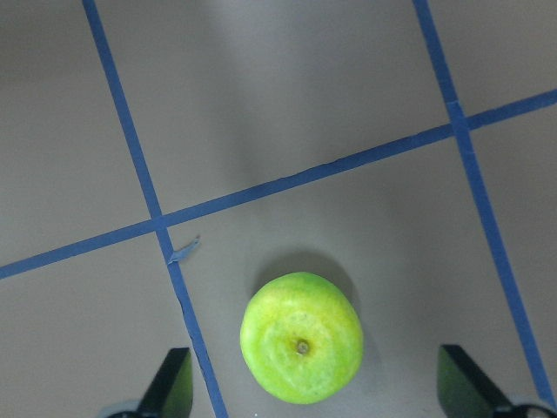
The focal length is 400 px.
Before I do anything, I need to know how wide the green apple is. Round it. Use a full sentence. The green apple has a width of 8 centimetres.
